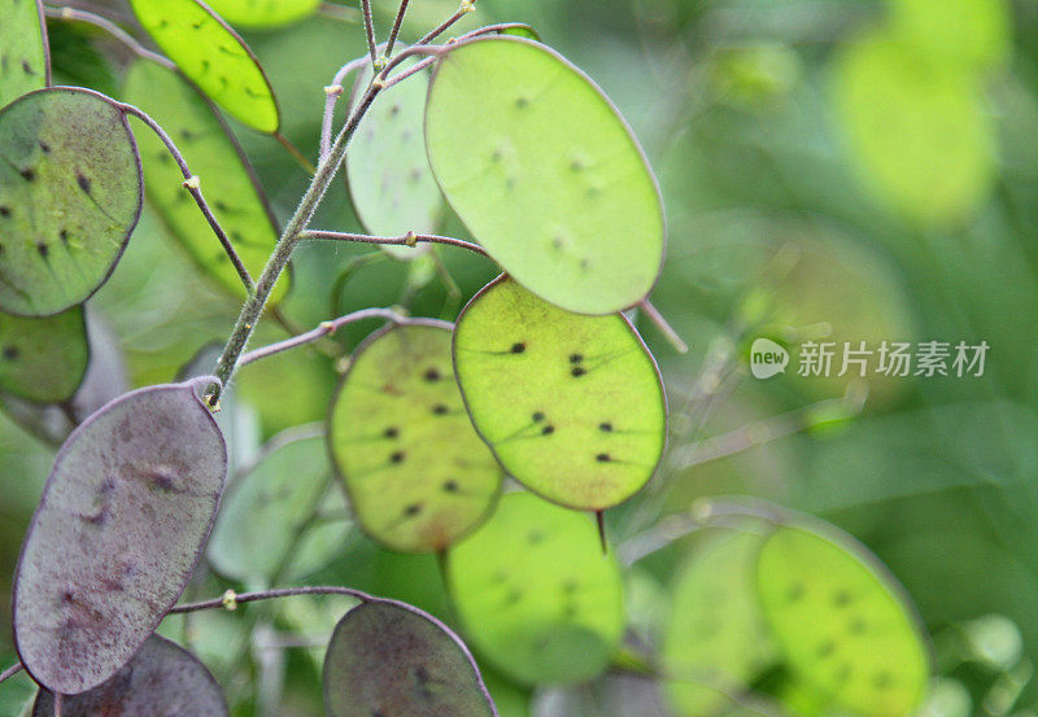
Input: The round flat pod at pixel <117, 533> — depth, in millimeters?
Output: 180 millimeters
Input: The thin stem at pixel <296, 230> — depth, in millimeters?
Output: 195 millimeters
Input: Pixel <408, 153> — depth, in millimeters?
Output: 235 millimeters
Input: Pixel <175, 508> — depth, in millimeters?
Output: 184 millimeters
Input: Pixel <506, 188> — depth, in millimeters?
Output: 188 millimeters
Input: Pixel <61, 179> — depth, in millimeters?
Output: 200 millimeters
